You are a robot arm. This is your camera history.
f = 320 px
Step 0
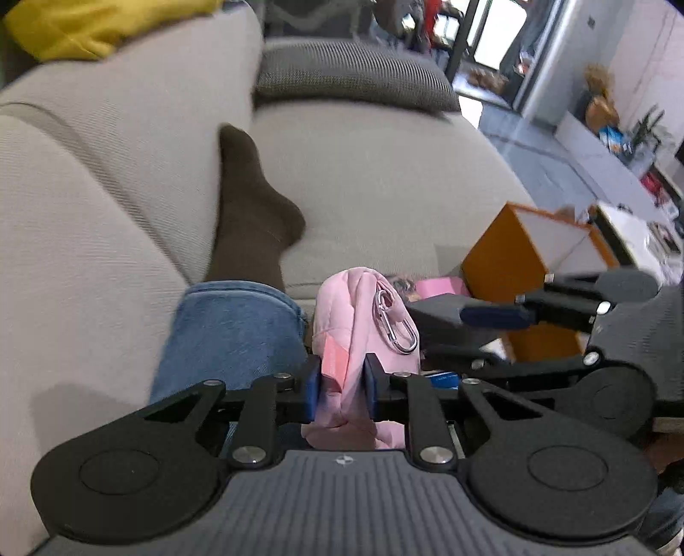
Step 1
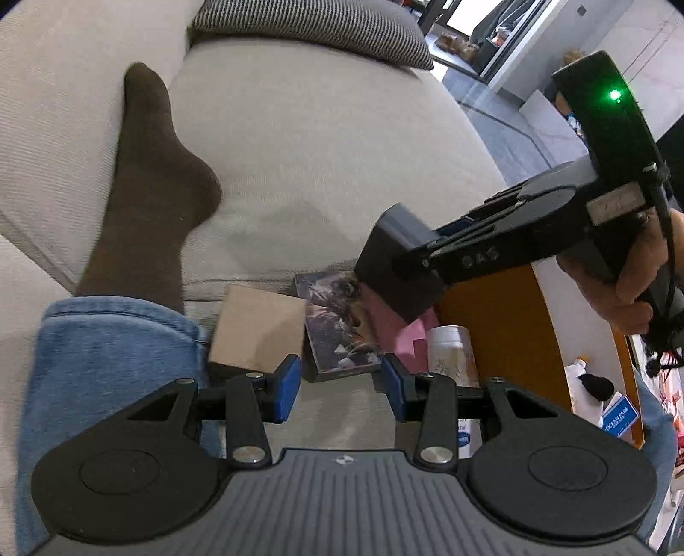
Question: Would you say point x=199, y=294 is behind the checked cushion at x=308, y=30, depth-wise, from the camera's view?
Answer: no

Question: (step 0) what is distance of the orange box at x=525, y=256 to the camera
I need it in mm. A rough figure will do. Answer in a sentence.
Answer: The range from the camera to the orange box at x=525, y=256 is 285 mm.

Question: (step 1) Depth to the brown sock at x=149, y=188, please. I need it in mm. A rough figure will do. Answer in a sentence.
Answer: The brown sock at x=149, y=188 appears at a camera distance of 203 mm.

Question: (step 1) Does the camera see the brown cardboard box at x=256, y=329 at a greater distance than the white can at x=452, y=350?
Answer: no

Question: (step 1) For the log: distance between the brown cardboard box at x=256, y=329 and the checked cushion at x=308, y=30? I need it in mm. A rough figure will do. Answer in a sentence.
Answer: The direct distance between the brown cardboard box at x=256, y=329 and the checked cushion at x=308, y=30 works out to 549 mm.

